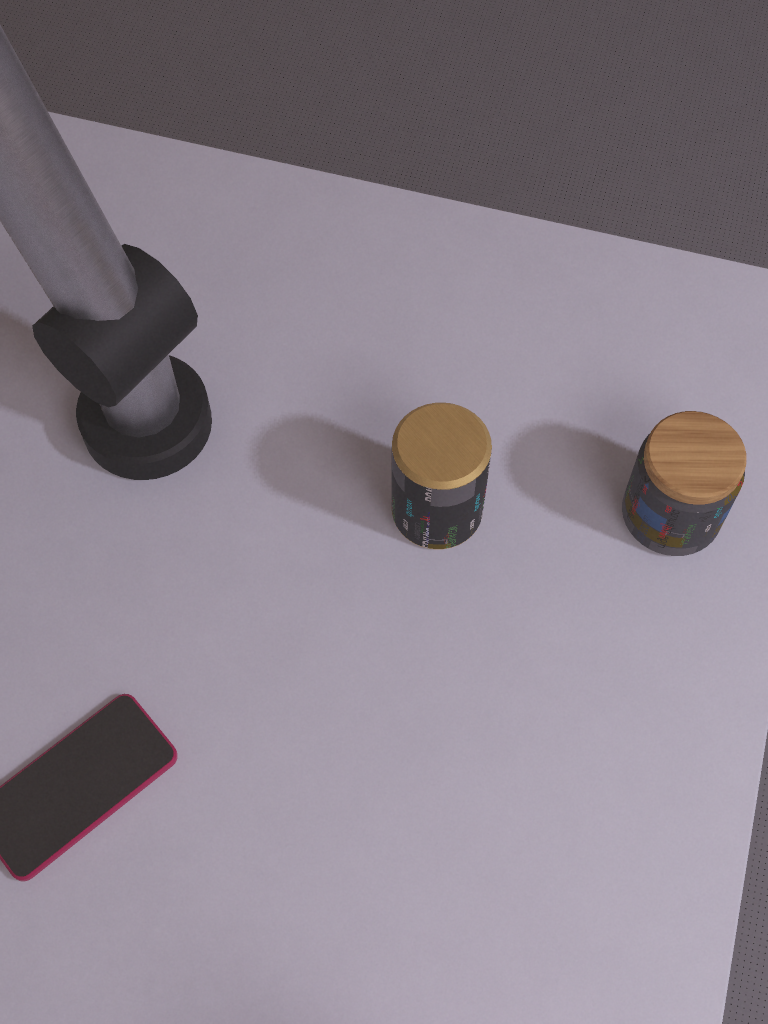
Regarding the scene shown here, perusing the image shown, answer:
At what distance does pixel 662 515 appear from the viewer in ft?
3.214

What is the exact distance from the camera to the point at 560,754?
3.154ft

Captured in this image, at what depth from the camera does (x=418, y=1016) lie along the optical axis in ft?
2.882

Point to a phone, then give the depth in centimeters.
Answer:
[79,784], 94.4 centimeters

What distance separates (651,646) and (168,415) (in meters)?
0.422

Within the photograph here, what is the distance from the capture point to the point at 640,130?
2.312 metres

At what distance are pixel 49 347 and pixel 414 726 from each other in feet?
1.278

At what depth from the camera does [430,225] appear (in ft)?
3.899

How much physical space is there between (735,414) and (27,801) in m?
0.646

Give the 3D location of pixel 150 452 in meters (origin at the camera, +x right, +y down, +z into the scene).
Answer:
(-0.187, -0.048, 1.040)

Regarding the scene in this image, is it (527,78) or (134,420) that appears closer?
(134,420)

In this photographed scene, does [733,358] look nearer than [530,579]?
No

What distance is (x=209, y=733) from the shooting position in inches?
38.17

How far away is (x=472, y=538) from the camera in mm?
1043

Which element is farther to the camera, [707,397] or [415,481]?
[707,397]

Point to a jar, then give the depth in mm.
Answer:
(684, 483), 950 mm

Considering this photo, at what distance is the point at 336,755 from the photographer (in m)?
0.961

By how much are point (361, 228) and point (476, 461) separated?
33.8cm

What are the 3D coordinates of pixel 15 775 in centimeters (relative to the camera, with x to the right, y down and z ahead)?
(-26.9, 19.2, 94.7)
